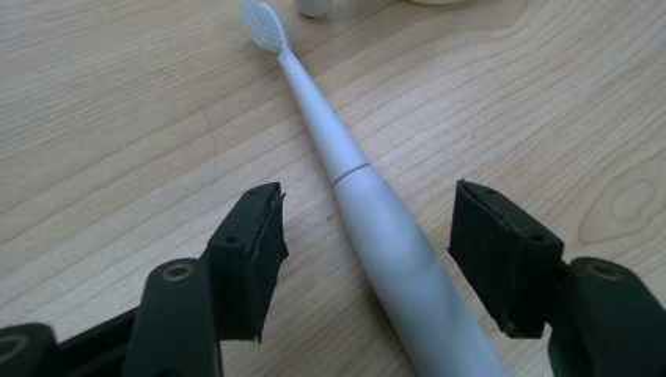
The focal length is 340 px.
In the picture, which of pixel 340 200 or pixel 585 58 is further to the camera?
pixel 585 58

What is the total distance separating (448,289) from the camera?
0.107 meters

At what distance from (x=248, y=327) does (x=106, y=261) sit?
80mm

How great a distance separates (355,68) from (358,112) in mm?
21

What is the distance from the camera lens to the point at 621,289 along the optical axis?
0.198 ft

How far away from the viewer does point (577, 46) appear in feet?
0.528

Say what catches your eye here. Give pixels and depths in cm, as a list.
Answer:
- electric toothbrush [377, 219]: 11.1 cm

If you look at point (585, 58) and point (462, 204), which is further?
point (585, 58)

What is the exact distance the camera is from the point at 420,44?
154mm

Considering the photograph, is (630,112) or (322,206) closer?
(322,206)

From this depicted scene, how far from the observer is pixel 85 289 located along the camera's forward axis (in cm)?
11.8

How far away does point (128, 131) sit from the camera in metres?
0.133

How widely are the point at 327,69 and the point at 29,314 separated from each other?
14.1 cm

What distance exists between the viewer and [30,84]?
0.135m

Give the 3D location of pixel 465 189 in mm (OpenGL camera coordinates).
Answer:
(36, 0, -94)

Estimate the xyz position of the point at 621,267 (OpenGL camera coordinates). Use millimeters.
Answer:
(56, -15, -66)

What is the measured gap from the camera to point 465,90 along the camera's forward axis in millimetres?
150

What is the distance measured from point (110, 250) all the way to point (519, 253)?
0.130 m
